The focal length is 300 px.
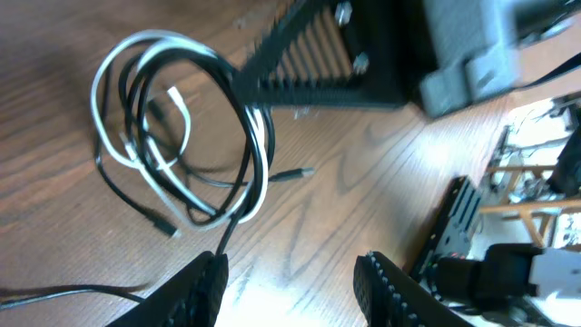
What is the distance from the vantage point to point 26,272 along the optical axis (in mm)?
237

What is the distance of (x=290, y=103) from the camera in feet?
0.466

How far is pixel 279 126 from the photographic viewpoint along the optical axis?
382 mm

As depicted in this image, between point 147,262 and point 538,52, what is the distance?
2.815ft

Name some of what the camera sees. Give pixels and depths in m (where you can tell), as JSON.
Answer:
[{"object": "coil", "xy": [182, 128], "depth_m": 0.320}, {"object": "black strand", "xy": [228, 231]}]

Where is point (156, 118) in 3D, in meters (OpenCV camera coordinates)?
(-0.143, -0.048, 0.308)

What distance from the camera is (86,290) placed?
254 mm

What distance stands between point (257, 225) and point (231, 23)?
0.255m

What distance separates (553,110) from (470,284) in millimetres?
3143

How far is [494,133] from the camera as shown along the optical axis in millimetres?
663

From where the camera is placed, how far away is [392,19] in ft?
0.368

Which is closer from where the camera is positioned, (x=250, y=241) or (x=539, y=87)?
(x=250, y=241)

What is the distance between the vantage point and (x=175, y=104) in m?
0.321

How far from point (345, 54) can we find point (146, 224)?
25.3cm

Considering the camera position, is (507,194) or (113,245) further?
(507,194)

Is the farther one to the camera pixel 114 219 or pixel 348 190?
pixel 348 190

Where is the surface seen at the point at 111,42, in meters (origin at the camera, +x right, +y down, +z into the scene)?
(-0.185, -0.124, 0.298)

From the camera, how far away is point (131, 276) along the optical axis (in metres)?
0.272
